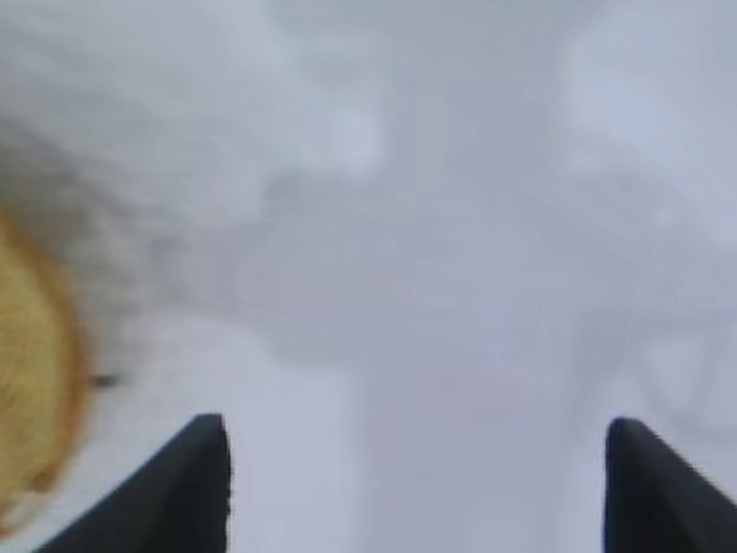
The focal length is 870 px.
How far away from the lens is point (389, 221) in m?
0.226

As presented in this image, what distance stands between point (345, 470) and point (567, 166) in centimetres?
10.1

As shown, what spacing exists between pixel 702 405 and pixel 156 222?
5.96 inches

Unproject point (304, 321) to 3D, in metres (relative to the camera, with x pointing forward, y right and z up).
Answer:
(0.234, -0.017, -0.012)

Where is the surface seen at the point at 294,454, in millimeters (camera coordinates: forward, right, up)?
(242, -20, -49)

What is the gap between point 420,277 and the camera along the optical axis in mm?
228

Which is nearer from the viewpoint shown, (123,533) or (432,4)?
(123,533)

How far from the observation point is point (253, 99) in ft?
0.733

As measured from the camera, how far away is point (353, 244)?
228mm

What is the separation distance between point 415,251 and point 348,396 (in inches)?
1.72

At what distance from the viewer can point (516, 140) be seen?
0.219m

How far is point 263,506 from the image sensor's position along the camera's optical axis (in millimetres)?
247

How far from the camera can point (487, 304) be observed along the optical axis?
228 millimetres

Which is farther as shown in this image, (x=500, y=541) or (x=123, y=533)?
(x=500, y=541)

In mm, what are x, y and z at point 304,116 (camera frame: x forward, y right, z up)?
(223, -16, 41)

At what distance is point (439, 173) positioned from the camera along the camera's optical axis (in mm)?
223

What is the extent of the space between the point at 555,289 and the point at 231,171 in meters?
0.089

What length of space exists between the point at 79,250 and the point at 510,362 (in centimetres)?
11.7

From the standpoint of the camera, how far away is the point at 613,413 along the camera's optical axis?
23.1cm

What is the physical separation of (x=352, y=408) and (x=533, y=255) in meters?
0.064
